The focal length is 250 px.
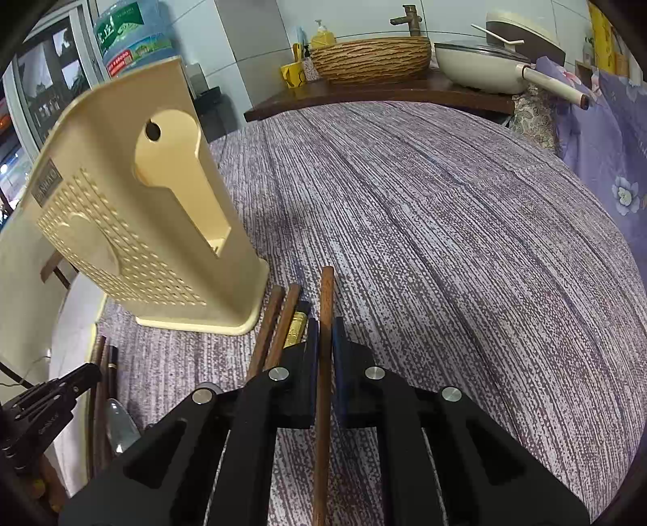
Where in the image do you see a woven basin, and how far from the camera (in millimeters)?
(372,52), 453 millimeters

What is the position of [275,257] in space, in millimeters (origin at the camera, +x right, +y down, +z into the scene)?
(-37, -3, 191)

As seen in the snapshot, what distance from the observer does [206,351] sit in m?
0.148

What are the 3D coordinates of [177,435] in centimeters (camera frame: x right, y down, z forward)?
(-4.0, 4.7, 4.7)

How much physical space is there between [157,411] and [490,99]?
776 millimetres

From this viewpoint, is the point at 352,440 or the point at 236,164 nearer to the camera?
the point at 352,440

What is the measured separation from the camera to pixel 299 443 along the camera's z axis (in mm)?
101

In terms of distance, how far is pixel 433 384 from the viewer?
0.107 metres

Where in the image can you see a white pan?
(485,60)

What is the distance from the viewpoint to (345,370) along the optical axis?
7.8 cm

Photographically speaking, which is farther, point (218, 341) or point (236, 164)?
point (236, 164)

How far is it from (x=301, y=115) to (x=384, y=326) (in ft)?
1.491

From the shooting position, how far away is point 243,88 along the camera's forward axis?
25.86 inches

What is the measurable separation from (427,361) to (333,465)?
73 mm

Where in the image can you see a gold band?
[297,324]

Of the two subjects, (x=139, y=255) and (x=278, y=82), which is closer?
(x=139, y=255)

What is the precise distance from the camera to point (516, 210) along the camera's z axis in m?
0.166

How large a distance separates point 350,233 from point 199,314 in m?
0.123

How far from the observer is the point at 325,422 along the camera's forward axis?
0.322 ft

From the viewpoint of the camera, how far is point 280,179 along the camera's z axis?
0.272 metres
